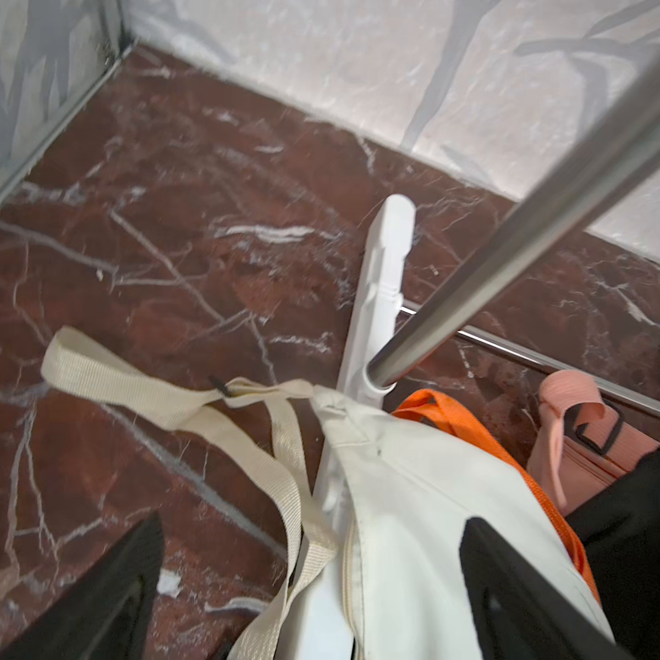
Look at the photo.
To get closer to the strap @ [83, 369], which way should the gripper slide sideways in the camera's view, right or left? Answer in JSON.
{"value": "left"}
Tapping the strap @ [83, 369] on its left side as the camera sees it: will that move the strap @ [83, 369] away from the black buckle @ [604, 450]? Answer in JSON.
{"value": "no"}
